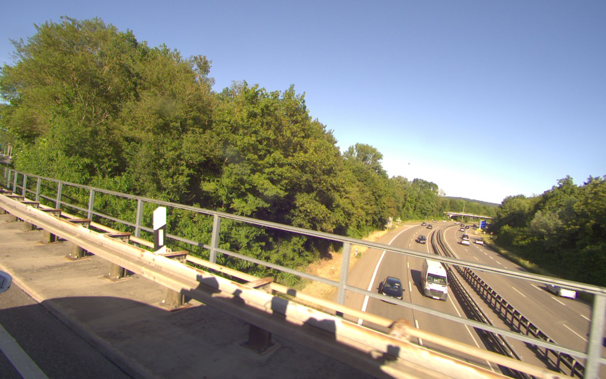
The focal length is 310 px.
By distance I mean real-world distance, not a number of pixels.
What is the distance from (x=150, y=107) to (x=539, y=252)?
7134 centimetres

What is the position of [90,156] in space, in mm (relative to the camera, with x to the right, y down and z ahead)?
(-11081, -2082, 16108)

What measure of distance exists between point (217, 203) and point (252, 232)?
4.45 meters

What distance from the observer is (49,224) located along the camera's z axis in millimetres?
5229

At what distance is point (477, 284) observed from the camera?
3364cm

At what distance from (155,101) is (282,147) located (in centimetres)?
1063

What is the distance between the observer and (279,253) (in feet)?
85.0

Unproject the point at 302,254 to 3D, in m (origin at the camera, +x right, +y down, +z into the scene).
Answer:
(-0.23, 5.45, 31.06)

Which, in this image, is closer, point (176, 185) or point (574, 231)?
point (176, 185)

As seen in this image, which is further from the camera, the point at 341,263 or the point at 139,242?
the point at 341,263

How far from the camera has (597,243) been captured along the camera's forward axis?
47.0m

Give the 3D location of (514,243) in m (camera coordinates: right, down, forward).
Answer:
(52.78, 11.00, 78.36)

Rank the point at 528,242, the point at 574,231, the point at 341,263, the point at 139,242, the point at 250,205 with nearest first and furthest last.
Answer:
the point at 139,242 < the point at 250,205 < the point at 341,263 < the point at 574,231 < the point at 528,242

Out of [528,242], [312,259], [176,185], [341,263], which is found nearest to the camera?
[176,185]

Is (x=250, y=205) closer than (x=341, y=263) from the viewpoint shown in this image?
Yes

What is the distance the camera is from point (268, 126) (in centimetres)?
2135

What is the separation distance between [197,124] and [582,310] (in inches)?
1555

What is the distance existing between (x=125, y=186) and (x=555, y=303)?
40.2 metres

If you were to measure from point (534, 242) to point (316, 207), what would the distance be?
61.2m

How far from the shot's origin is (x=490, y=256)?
6320 centimetres

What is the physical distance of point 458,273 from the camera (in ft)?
134

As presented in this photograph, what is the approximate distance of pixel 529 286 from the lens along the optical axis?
39219mm

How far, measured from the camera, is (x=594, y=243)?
155ft
